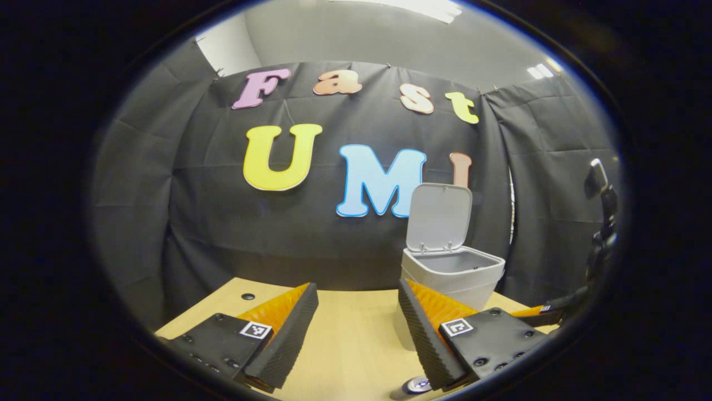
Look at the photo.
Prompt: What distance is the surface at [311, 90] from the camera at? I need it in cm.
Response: 71.2 centimetres.

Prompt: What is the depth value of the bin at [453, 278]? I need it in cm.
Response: 25.9 centimetres.

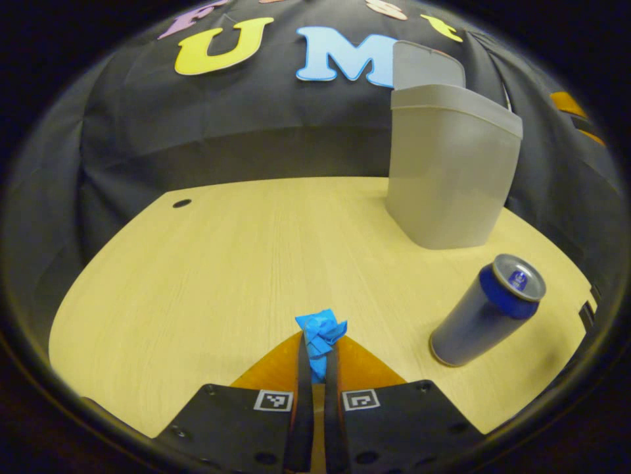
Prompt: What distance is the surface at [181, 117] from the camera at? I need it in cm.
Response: 45.7 centimetres.

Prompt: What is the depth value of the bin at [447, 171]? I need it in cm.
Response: 23.5 centimetres.

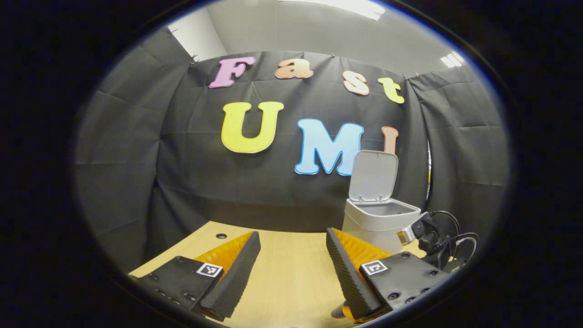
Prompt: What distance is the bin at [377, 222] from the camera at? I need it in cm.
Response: 29.2 centimetres.

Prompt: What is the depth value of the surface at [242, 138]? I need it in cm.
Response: 71.7 centimetres.

